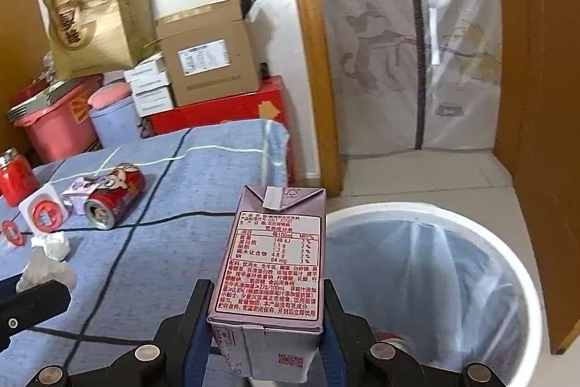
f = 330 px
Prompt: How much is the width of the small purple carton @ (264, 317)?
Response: 3.5cm

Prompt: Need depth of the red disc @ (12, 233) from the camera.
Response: 38.7cm

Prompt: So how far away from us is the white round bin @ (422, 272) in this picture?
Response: 31.2cm

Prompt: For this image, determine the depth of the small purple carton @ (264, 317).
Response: 9.6cm

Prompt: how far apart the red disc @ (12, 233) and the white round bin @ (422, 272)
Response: 54.5cm

